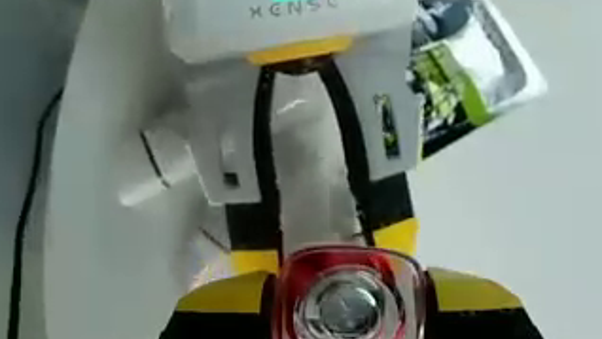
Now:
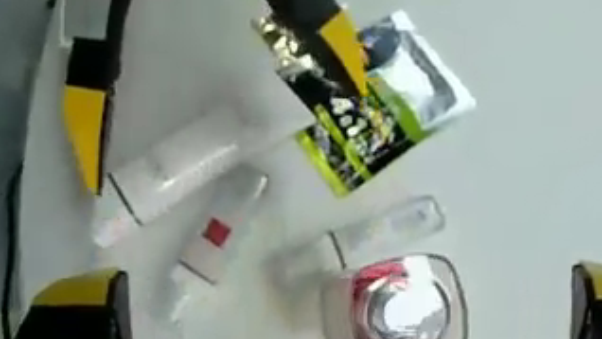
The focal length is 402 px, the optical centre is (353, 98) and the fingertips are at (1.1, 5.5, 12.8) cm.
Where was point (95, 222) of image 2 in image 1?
[124, 181]
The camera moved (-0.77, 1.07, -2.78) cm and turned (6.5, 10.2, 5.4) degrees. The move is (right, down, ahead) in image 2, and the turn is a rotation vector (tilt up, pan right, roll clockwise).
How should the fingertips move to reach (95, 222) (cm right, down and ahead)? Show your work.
In image 1: (124, 181)
Lens distortion: too large to triangulate
Estimated depth ≈ 21.4 cm
Right of the camera ≈ -16.8 cm
Down from the camera ≈ 8.1 cm
From the fingertips = (right, down, depth) − fingertips = (-16.8, 8.1, 21.4) − (1.1, 5.5, 12.8) = (-17.9, 2.6, 8.6) cm
Between the fingers? no
